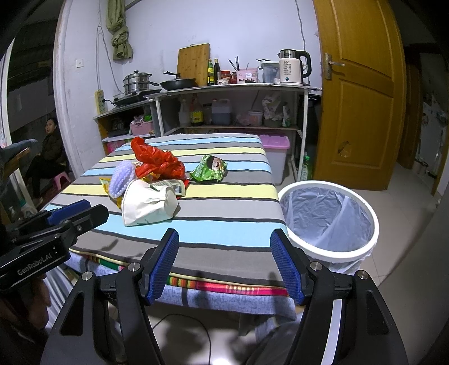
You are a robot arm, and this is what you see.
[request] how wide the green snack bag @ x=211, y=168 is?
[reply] The green snack bag @ x=211, y=168: about 5.5 cm.
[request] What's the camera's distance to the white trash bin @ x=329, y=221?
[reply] Its depth is about 41.0 cm.
